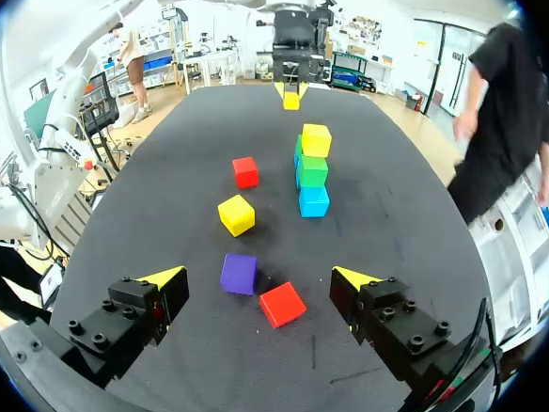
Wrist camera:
Estimate depth: the spot at pixel (168, 88).
a. 311.2 cm
b. 952.6 cm
c. 544.5 cm
Answer:
a.
What's the camera's distance to the purple cube at pixel (239, 274)?
a. 16.9 cm
b. 33.6 cm
Answer:
a.
i need the depth for the spot at pixel (404, 109)
a. 491.1 cm
b. 1280.0 cm
c. 304.2 cm
d. 792.9 cm
Answer:
c.
Guess how far the spot at pixel (434, 207) is from the lens.
a. 216.3 cm
b. 109.0 cm
c. 55.0 cm
d. 27.7 cm
Answer:
d.
